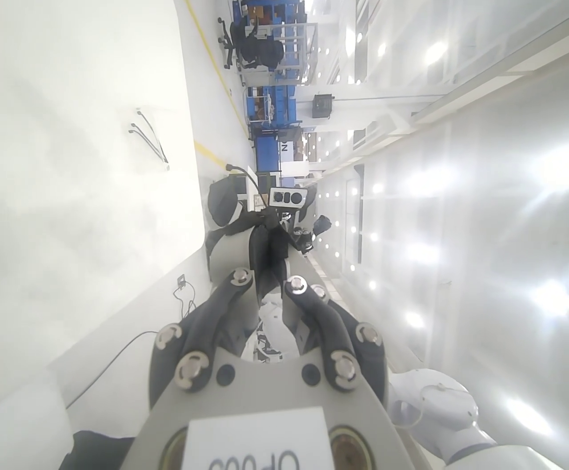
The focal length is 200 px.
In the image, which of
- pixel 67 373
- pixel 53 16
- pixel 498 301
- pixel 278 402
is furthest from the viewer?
pixel 498 301

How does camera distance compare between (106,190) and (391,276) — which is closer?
(106,190)

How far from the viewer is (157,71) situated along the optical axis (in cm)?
38.4

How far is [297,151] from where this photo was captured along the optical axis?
21.699 ft

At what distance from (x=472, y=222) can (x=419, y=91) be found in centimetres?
329.0

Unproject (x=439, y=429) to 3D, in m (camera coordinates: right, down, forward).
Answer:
(0.315, 0.371, 0.375)

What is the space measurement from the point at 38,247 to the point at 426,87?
6.690 m

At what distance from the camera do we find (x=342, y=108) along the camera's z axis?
5407 mm

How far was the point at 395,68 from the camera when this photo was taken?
4.918 m

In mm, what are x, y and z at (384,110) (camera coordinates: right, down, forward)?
(2993, -3304, 5337)

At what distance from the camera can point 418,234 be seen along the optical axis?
15.619 feet

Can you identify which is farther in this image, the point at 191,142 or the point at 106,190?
the point at 191,142

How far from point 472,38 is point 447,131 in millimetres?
1683

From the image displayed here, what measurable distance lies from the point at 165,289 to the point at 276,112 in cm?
537.1

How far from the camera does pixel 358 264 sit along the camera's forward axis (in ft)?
21.554

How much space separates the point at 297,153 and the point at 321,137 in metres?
1.165

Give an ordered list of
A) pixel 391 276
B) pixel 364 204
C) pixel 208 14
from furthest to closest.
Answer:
pixel 364 204 → pixel 391 276 → pixel 208 14

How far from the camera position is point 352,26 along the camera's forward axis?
523.5 cm

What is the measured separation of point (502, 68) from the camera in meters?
3.435

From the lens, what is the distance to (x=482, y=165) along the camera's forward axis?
3659 millimetres

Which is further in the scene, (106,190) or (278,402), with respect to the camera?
(106,190)

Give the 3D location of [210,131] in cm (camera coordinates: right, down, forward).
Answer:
(-83.2, -134.7, 261.0)

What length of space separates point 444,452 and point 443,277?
518.1 centimetres
